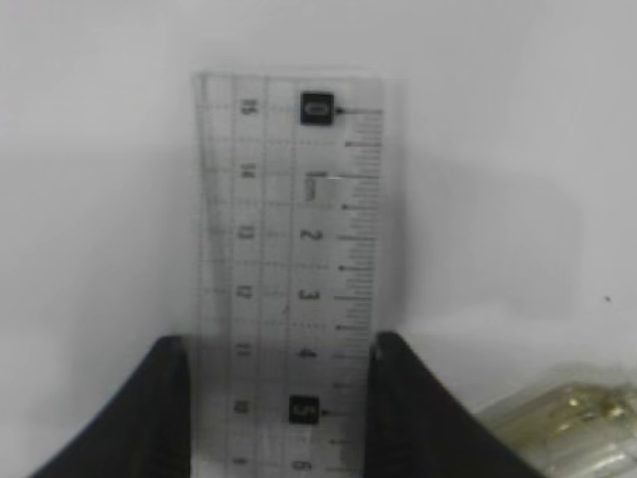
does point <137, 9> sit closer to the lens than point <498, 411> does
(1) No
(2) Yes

2

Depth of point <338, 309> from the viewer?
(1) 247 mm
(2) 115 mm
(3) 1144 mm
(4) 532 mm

2

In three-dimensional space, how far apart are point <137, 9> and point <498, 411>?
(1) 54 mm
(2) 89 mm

2

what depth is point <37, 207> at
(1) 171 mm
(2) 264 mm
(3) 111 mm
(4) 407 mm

3

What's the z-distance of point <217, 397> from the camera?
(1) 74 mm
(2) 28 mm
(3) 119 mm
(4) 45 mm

3

